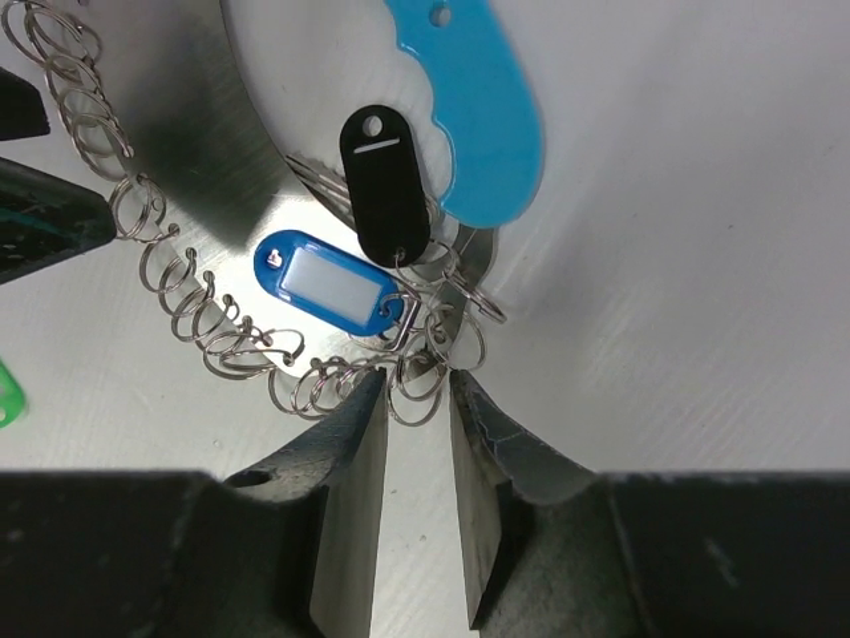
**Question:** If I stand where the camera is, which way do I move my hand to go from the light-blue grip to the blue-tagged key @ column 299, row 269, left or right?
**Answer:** left

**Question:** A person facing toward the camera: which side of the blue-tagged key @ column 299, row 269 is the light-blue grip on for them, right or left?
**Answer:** left

